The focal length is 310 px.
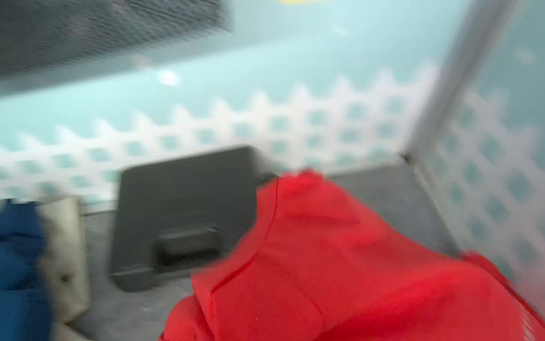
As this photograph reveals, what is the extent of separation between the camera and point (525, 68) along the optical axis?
15.82 inches

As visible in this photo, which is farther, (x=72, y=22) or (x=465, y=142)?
(x=465, y=142)

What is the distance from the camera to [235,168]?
49.5 cm

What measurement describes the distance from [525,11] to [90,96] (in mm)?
533

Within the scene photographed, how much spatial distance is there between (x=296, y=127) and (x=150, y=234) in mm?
287

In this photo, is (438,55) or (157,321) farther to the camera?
(438,55)

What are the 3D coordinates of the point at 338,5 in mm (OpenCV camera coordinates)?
(76, -186, 414)

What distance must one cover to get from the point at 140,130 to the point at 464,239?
0.52 metres

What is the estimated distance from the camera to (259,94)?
0.48m

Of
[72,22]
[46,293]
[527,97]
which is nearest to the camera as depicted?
[72,22]

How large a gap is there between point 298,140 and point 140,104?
269 mm

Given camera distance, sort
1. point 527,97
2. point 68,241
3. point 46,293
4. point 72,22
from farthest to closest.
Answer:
point 68,241 → point 527,97 → point 46,293 → point 72,22

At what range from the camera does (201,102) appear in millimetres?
462

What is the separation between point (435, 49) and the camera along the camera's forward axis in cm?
48.8

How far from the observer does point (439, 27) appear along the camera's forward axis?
1.526ft

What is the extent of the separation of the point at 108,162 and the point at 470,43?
21.79 inches

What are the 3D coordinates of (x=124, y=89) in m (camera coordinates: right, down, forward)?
(-0.215, -0.108, 0.422)

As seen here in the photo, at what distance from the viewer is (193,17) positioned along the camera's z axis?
0.692ft

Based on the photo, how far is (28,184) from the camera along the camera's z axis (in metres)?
0.49

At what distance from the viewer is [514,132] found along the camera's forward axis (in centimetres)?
42.1

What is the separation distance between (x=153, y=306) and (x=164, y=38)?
13.67 inches

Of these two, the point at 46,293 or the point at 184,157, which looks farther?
the point at 184,157

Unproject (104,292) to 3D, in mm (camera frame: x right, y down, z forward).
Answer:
(-257, 173, 421)
